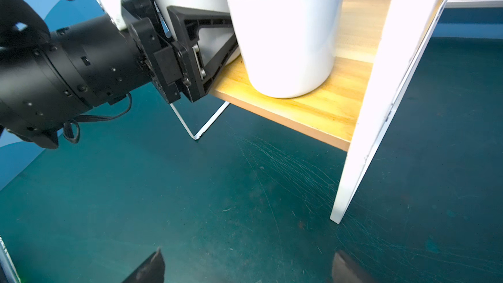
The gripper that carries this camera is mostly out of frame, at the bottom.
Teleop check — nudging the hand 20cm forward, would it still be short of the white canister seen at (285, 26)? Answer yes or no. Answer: no
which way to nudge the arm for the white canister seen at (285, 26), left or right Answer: right
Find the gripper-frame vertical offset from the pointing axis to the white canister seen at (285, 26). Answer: up: 10.3cm
